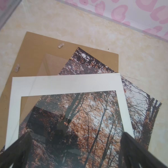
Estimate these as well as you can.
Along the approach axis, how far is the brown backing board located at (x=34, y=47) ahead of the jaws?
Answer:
roughly 241 mm
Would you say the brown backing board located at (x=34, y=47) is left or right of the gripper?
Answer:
left
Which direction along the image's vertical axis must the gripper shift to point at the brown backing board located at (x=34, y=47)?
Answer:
up
